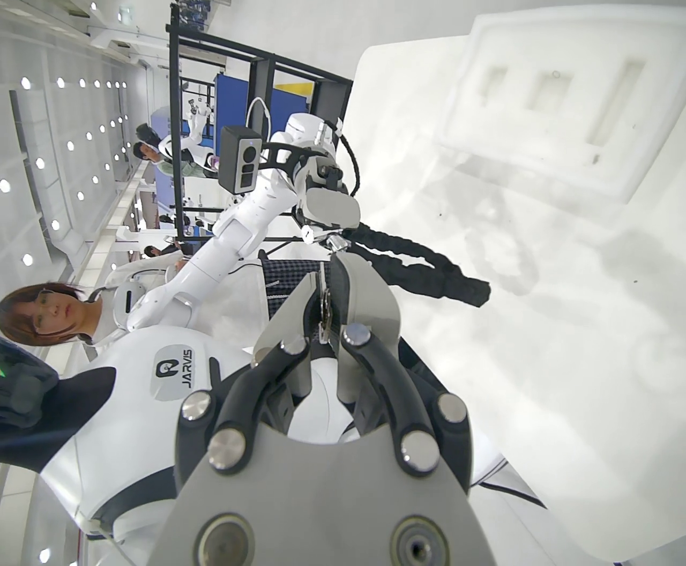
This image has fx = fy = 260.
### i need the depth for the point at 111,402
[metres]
0.335 m

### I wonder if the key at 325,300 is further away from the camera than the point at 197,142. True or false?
false

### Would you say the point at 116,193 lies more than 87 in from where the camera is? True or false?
true

